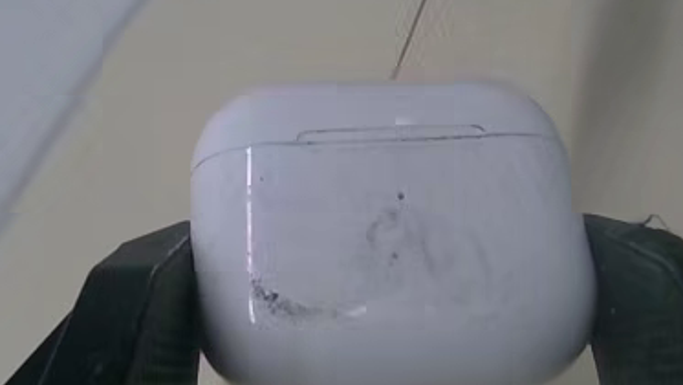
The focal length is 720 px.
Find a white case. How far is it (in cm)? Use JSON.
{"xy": [394, 239], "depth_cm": 8.3}
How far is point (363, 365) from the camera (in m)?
0.081
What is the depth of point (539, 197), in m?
0.088
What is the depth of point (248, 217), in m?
0.085
